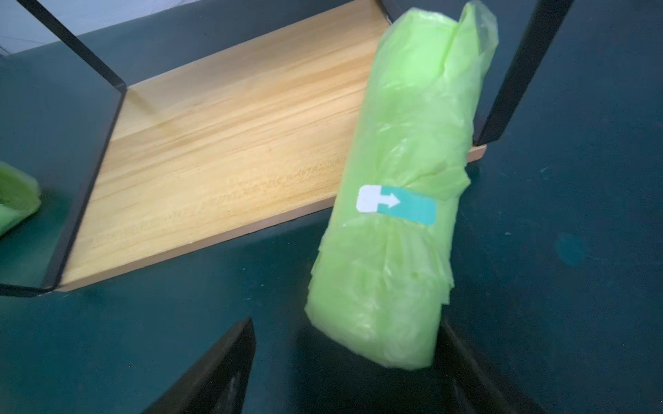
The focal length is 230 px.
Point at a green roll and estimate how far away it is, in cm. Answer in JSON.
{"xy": [381, 285], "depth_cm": 7.6}
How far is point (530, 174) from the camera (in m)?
0.133
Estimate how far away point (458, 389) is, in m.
0.078
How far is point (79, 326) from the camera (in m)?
0.149
